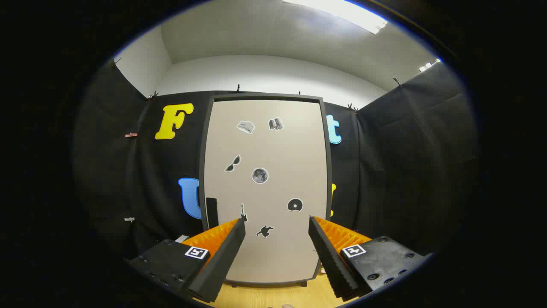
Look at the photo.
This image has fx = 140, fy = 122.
What's the depth to the black disc at (x=295, y=204), in inches? Round it.
=> 13 inches from the camera.
Camera-to-point at (x=348, y=127) range, in inches? Round it.
=> Depth: 41 inches.
Estimate the camera's range to the point at (x=376, y=148). Give it in inches. Round it.
=> 34 inches or so.
Point to a round grey moon-like disc.
=> (x=260, y=176)
